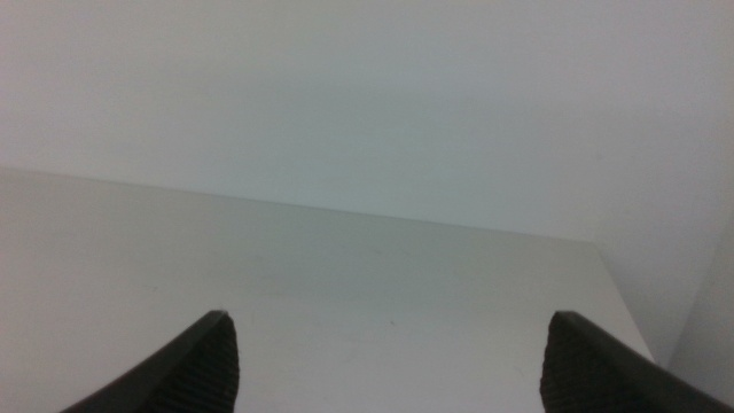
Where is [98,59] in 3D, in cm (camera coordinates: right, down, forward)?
(-31.8, -18.2, 63.3)

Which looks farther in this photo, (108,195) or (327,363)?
(108,195)

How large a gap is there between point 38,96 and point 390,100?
453 millimetres

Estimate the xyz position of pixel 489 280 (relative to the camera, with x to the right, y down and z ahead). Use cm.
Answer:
(13.6, 7.5, 54.5)

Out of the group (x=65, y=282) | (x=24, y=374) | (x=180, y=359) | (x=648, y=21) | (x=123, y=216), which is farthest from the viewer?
(x=123, y=216)

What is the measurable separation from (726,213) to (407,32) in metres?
0.43

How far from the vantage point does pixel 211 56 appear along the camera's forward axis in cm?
61.1

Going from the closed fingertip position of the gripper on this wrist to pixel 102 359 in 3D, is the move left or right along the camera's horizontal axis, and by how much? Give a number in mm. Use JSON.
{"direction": "left", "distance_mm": 204}

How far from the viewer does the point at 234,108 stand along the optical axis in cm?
63.4

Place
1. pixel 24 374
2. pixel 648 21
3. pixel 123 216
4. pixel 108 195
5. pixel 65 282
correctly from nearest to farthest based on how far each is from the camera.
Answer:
pixel 24 374, pixel 65 282, pixel 648 21, pixel 123 216, pixel 108 195

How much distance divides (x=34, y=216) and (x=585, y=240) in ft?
2.16

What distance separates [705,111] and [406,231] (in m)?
0.35

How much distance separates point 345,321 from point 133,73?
411mm

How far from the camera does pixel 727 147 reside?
0.57 meters

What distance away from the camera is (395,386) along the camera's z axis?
0.40 meters

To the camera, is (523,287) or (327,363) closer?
(327,363)

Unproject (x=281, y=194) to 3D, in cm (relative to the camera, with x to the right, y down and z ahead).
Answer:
(-10.2, -1.9, 67.6)

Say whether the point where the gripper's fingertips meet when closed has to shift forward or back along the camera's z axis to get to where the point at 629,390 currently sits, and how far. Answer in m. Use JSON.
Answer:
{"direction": "back", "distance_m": 0.035}

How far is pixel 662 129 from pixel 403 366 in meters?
0.40

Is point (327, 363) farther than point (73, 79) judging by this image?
No

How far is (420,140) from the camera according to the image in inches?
24.47

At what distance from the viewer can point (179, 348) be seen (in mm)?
97

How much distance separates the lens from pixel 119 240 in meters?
0.57

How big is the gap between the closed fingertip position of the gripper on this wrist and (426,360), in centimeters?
32.1

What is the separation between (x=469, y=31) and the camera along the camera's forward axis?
1.851 feet

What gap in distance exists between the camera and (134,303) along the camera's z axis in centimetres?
46.6

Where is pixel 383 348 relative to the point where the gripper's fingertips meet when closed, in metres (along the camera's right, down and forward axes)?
(0.013, 0.084, 0.314)
